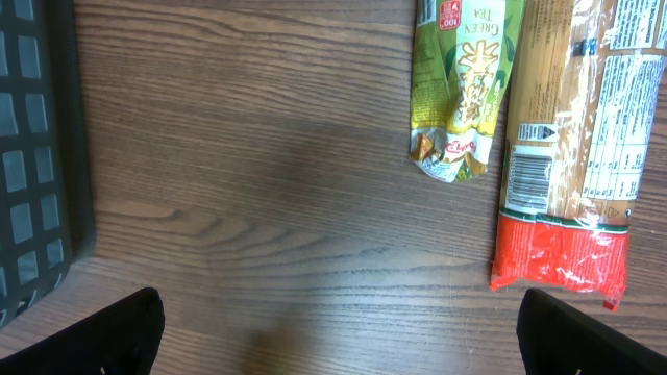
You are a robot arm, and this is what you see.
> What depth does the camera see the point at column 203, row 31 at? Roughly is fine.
257 millimetres
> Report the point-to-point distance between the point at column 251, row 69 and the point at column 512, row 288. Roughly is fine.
269 millimetres
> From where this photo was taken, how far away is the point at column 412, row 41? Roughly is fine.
238 millimetres
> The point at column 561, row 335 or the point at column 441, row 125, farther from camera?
The point at column 441, row 125
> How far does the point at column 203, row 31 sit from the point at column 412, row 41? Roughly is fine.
157 millimetres
